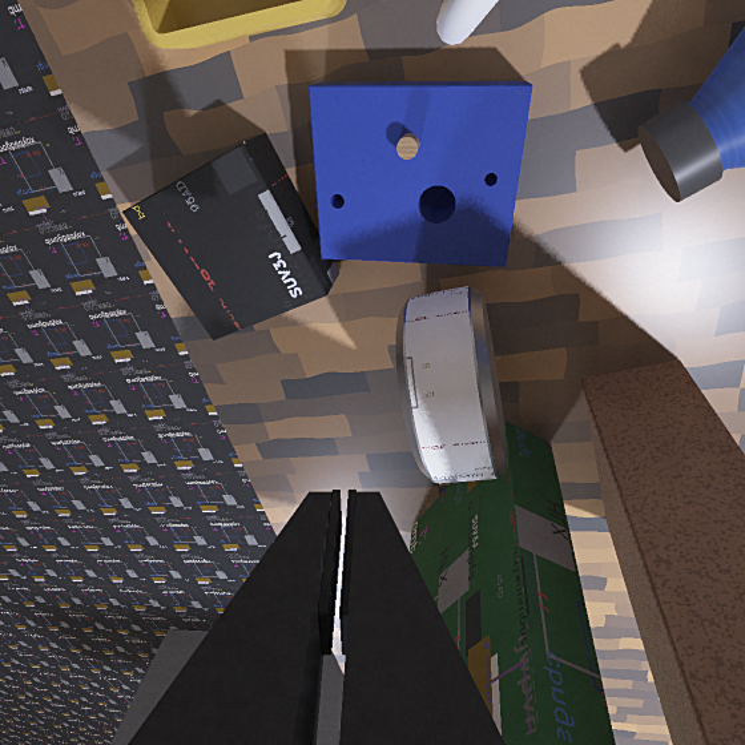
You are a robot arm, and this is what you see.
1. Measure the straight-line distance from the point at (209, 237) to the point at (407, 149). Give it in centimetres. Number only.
9
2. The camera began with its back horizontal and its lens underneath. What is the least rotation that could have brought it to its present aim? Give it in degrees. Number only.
35
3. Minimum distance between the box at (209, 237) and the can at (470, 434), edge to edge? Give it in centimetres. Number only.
3
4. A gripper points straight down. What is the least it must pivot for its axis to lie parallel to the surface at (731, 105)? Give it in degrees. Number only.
45
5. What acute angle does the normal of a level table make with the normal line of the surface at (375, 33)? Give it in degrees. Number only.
0
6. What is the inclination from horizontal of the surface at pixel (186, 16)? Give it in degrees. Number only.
0
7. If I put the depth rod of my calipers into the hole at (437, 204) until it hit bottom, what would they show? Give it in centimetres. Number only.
2
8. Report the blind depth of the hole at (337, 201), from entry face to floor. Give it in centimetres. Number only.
1
